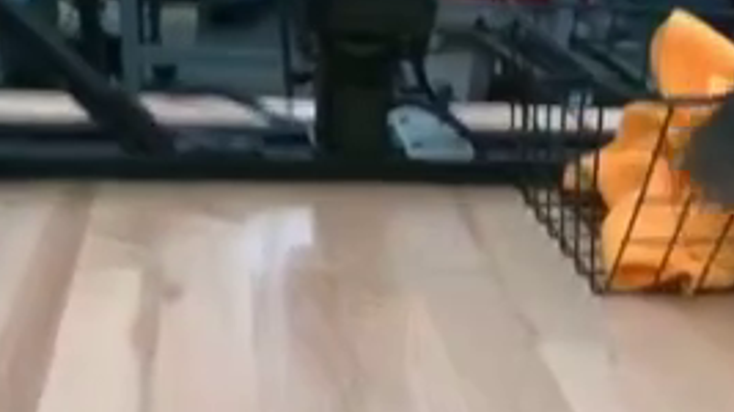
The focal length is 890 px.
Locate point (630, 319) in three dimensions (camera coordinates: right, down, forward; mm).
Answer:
(143, 62, 476)

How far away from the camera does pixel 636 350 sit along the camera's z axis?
0.449 meters

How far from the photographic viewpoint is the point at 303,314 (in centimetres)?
45.9

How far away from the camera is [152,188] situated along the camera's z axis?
599 mm

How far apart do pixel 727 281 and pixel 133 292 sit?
0.333 metres

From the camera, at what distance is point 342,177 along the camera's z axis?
62.7cm

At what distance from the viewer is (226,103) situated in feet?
2.396

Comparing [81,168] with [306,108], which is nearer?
[81,168]

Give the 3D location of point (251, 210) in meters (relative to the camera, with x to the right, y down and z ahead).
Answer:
(-0.074, 0.004, 0.577)

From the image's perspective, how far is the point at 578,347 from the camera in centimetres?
44.8

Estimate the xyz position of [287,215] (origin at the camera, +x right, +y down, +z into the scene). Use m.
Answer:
(-0.050, 0.007, 0.572)

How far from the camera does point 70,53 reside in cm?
57.4

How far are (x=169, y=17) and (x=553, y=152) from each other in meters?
2.773

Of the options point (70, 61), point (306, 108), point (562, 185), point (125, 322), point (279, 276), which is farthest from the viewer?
point (306, 108)

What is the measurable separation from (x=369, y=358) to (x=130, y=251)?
0.553 feet

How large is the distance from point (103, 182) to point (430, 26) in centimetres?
23.8

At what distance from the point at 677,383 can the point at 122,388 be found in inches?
10.28

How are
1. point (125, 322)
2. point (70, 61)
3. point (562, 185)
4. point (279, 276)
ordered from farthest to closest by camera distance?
point (562, 185) → point (70, 61) → point (279, 276) → point (125, 322)

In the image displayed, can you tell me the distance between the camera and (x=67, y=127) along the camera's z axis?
63.7 cm

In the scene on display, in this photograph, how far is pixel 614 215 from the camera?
1.736 feet

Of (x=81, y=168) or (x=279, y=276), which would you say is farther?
(x=81, y=168)

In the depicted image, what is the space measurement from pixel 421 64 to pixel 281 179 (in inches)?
4.85
